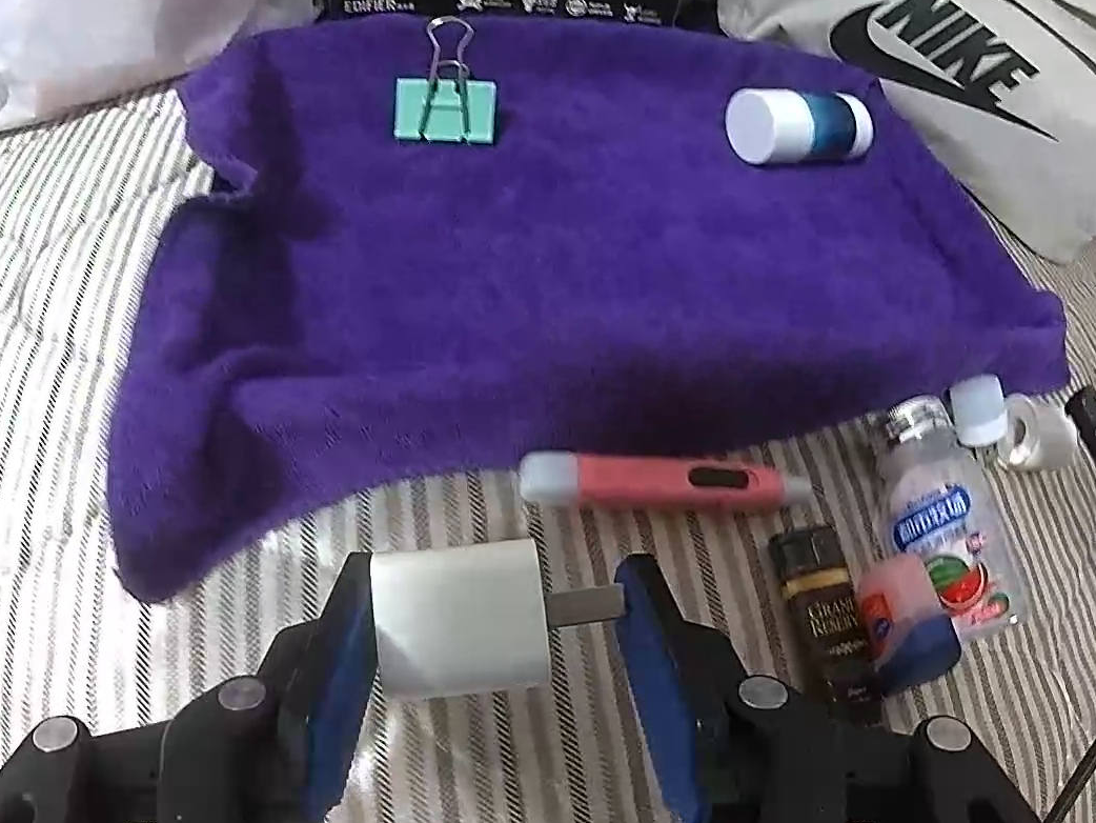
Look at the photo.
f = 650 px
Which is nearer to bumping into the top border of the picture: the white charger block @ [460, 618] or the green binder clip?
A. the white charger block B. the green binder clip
B
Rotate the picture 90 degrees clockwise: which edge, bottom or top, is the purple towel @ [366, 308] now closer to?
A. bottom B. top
B
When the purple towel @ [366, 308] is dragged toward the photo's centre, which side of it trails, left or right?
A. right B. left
B
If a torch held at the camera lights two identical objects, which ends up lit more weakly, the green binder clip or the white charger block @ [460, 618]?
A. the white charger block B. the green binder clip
B
